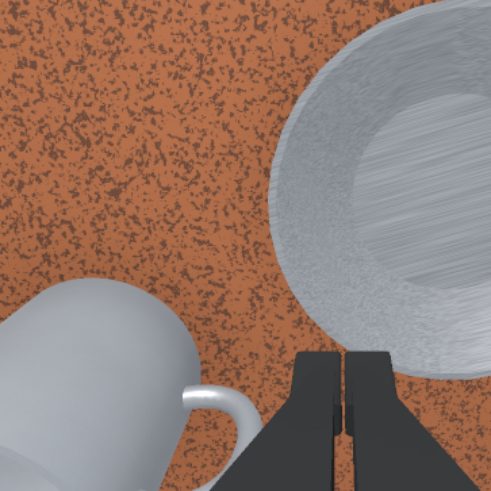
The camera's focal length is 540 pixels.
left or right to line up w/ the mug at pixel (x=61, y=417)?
left
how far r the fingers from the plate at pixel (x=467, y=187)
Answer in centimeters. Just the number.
12.5
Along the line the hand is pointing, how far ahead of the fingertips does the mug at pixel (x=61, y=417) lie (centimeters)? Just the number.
2.9
